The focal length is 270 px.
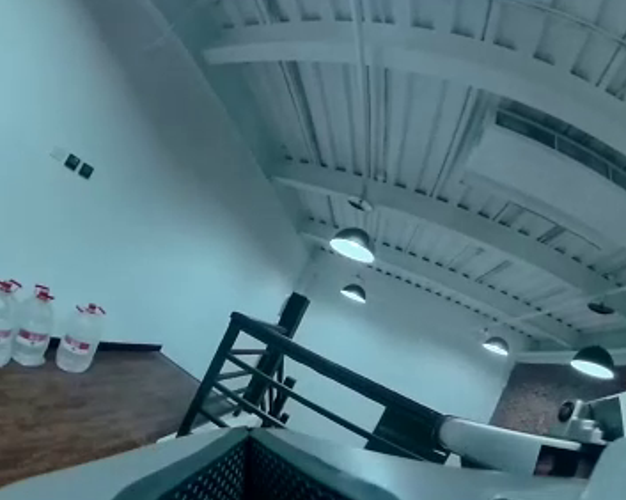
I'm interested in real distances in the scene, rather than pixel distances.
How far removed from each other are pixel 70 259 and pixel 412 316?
6071mm

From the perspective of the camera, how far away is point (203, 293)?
3.057 m

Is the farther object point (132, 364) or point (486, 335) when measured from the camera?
point (486, 335)

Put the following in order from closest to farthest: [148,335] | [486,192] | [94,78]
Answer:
[94,78]
[148,335]
[486,192]

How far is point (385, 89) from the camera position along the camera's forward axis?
7.040ft

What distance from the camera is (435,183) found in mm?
2966

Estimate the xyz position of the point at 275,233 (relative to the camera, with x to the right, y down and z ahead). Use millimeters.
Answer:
(-599, -283, 4371)

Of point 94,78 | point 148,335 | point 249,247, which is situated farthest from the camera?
point 249,247

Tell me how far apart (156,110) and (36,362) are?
2.071 metres

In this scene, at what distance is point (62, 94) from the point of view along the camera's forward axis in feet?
3.589

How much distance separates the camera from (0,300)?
33.79 inches

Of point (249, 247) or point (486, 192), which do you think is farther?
point (249, 247)

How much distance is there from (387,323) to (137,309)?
16.750ft

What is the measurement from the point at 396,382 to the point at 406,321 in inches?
52.01

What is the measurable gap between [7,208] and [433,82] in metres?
3.002

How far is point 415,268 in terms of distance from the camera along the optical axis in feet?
15.726

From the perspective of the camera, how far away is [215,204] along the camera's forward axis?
9.181 ft

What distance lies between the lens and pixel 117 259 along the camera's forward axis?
5.999ft

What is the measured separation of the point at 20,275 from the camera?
108.5 cm

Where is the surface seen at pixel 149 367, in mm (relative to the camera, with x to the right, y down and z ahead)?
(-1543, 1129, 2089)

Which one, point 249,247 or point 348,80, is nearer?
point 348,80

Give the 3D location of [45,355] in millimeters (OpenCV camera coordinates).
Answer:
(-1885, 718, 1212)

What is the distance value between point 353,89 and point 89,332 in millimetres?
2885
